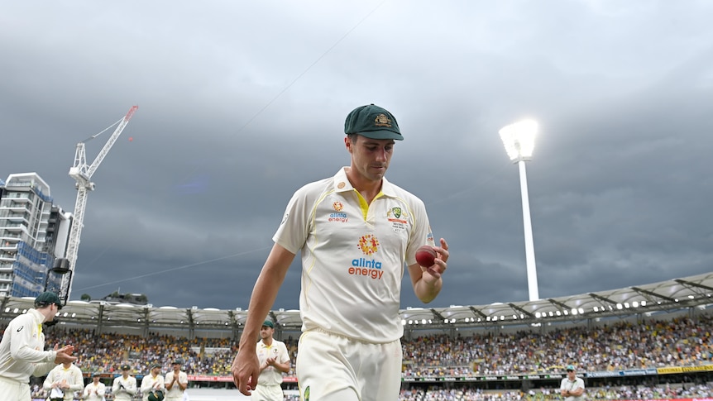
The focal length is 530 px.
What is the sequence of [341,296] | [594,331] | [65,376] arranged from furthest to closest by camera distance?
[594,331]
[65,376]
[341,296]

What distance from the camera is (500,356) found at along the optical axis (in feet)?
142

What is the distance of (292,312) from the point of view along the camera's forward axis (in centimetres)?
4622

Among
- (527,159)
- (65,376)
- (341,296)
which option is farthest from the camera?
(527,159)

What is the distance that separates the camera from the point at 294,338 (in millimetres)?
51031

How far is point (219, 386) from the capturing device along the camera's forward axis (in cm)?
4325

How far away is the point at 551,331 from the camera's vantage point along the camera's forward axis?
45.0 m

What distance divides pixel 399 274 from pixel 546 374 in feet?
128

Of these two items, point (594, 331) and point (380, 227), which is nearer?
point (380, 227)

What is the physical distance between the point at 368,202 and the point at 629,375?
38.3m

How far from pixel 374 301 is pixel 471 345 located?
45638mm

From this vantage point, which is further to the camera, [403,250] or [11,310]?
[11,310]

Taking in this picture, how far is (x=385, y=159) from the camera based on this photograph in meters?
3.53

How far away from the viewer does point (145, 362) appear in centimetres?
4522

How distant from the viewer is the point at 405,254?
397cm

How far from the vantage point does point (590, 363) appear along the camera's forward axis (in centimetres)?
3762

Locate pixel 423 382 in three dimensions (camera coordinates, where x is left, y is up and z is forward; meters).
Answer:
(-5.54, -14.96, 43.38)

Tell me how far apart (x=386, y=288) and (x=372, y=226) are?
425mm

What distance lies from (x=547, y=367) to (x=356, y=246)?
40.2 m

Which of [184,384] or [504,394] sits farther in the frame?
[504,394]

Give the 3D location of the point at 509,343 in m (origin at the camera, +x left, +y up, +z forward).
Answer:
(-13.01, -12.20, 44.97)

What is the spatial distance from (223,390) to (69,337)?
52.3ft

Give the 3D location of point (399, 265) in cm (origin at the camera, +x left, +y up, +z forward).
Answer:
(-30, -46, 369)
